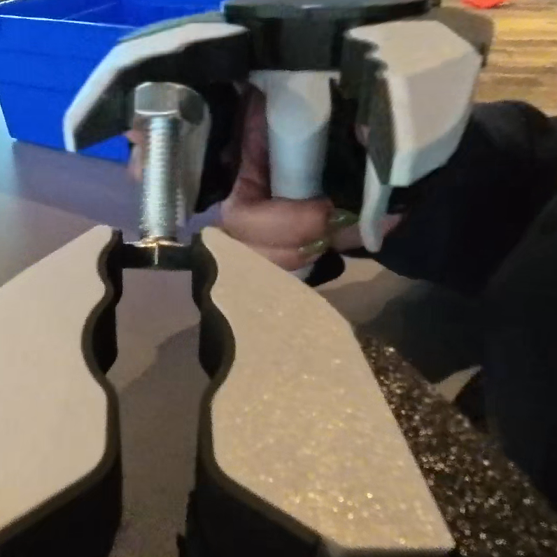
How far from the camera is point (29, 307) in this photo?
0.093 meters

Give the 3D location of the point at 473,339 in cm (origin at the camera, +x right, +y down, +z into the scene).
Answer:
(8.8, 2.8, 29.4)

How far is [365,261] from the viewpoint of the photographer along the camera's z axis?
0.342 metres

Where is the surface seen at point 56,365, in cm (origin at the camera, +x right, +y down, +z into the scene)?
(-3.4, 1.3, 8.2)

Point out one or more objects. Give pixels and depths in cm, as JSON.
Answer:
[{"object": "silver bolt", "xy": [161, 169], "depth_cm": 12.7}, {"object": "blue divided bin", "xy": [52, 68], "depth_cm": 39.0}, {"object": "silver nut", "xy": [156, 259], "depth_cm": 12.6}]

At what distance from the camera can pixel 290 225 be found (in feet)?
0.760

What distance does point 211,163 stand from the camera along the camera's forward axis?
19.6 cm

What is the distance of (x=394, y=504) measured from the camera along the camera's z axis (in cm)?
7.2

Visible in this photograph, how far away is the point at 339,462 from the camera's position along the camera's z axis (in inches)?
3.00

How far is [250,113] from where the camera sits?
217 millimetres

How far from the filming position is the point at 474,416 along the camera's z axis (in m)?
0.251
